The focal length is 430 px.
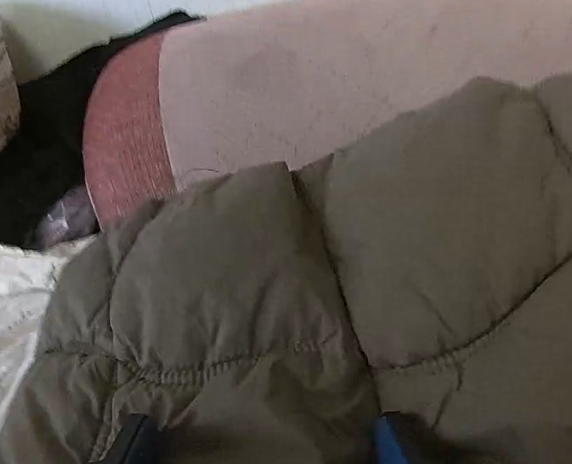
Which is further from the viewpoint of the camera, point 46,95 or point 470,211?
point 46,95

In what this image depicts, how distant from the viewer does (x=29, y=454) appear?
105mm

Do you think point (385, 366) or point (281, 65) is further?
point (281, 65)

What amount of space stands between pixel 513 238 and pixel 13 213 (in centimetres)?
45.5

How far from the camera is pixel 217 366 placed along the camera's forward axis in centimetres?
12.2

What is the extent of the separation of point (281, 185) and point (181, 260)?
46 millimetres

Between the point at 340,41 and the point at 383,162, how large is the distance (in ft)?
0.73

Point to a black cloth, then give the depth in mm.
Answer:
[37, 150], 407 mm

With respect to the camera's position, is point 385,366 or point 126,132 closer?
point 385,366

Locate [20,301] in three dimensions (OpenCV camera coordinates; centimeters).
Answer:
(-23.0, 5.2, 32.1)

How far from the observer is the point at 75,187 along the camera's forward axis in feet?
1.37

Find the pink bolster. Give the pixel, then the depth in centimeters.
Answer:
(374,72), 32.0 centimeters

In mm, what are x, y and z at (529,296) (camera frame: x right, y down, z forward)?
(73, 16, 114)

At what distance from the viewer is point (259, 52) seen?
33.9 cm

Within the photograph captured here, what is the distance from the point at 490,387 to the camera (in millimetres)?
102

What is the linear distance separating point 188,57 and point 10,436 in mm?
329

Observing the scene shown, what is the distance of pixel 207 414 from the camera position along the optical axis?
0.11 m

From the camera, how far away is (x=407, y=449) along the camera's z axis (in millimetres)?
88

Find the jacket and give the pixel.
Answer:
(515,290)

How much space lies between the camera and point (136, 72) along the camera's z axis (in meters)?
0.37
